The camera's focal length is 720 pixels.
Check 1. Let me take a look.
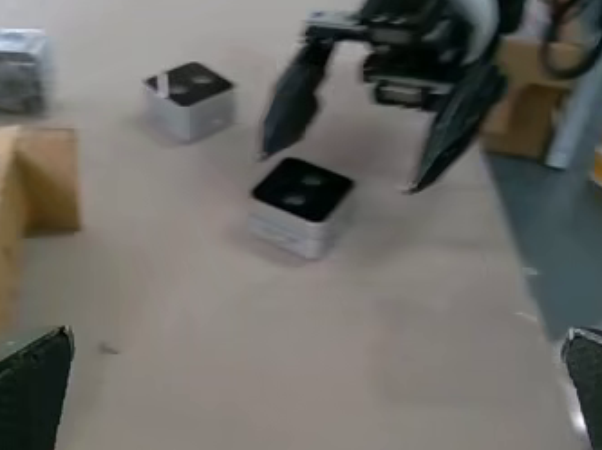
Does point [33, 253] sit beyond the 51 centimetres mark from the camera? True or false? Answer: False.
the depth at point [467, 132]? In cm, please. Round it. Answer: I'd say 32 centimetres.
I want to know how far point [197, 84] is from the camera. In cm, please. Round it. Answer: About 39 centimetres from the camera.
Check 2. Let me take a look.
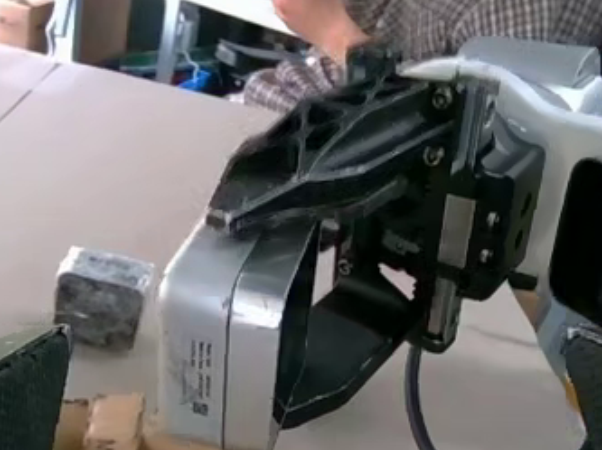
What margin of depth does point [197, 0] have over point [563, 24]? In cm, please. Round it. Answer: I'd say 46 centimetres.
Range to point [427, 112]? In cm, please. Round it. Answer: The depth is 17 centimetres.
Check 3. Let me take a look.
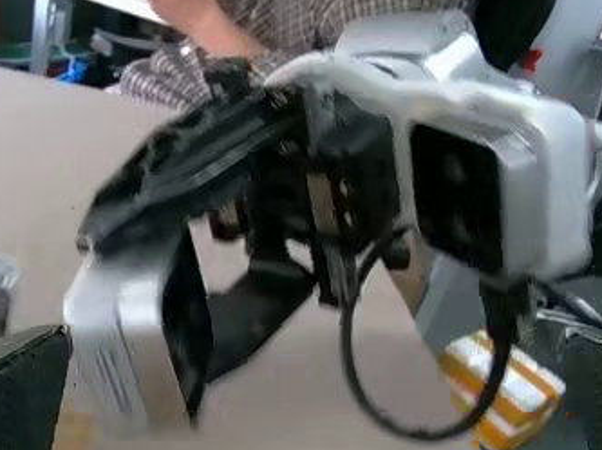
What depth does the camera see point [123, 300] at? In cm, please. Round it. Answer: Point [123, 300] sits about 15 centimetres away.
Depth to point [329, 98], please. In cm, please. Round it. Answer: Approximately 21 centimetres.
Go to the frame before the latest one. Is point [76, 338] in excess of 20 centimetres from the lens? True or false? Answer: True.
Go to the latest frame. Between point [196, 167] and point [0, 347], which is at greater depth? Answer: Farther: point [196, 167]
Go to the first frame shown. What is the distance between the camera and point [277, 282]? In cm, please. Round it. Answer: Depth: 30 centimetres.
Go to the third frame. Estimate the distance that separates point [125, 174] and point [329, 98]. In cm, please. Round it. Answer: About 7 centimetres.
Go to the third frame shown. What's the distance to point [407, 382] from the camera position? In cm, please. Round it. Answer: I'd estimate 38 centimetres.
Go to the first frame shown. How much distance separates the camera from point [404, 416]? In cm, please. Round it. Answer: 26 centimetres from the camera.
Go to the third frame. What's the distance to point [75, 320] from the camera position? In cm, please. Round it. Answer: Roughly 15 centimetres.
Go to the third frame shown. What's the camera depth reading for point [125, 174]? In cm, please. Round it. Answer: Looks like 16 centimetres.
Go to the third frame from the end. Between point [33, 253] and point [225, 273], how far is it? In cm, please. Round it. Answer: Around 9 centimetres.
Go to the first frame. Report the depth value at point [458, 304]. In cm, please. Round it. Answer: 30 centimetres from the camera.
